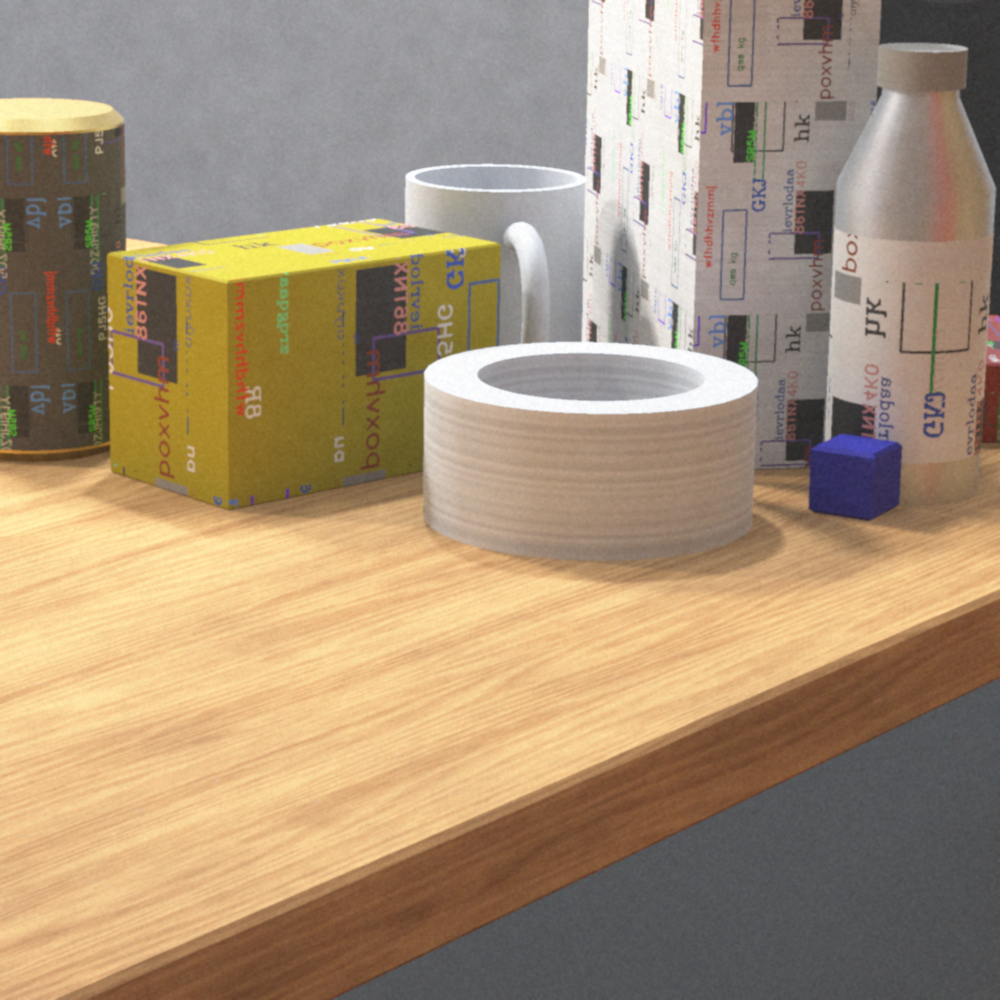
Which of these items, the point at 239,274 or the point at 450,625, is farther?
the point at 239,274

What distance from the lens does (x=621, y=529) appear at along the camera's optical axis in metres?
0.94

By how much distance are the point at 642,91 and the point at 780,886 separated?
146.8cm

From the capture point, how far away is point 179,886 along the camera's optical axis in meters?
0.68

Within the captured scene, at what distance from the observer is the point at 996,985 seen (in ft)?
7.51

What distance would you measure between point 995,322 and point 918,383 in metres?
0.18

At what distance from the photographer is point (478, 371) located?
99.2 cm

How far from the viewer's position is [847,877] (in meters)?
2.50

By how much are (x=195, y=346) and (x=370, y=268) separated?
0.222ft

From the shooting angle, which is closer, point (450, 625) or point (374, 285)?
point (450, 625)

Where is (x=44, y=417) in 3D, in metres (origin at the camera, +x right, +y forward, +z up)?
(-0.161, 1.050, 0.029)

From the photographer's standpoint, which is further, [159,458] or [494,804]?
[159,458]

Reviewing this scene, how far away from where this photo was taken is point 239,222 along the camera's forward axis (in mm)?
4919

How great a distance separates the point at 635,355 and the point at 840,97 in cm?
11.6

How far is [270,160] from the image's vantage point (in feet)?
16.01

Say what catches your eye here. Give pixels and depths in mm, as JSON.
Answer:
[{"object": "block", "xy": [855, 477], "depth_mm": 995}, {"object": "box", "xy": [288, 355], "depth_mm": 1000}]

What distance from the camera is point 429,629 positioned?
0.87 meters

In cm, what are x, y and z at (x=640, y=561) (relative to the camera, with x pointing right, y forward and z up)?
(4.5, 94.5, -2.0)
